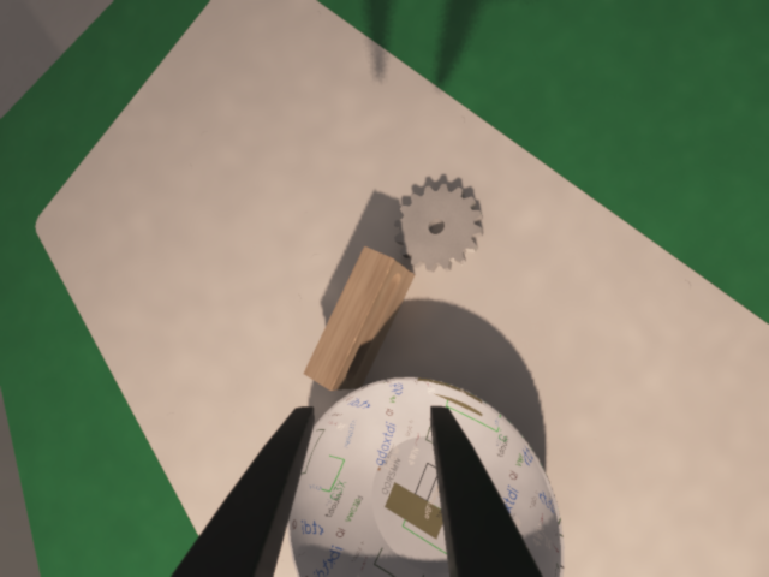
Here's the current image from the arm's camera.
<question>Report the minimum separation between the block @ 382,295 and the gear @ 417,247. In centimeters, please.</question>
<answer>0.4 cm</answer>
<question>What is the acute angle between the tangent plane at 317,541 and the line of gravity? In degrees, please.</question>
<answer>32°</answer>
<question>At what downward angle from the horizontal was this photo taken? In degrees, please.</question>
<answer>66°</answer>
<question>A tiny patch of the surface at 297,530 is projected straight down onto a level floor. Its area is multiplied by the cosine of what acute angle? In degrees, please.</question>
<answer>83°</answer>
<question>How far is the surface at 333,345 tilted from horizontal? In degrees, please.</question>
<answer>0°</answer>
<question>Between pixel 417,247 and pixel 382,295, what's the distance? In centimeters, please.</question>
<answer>4.6 cm</answer>
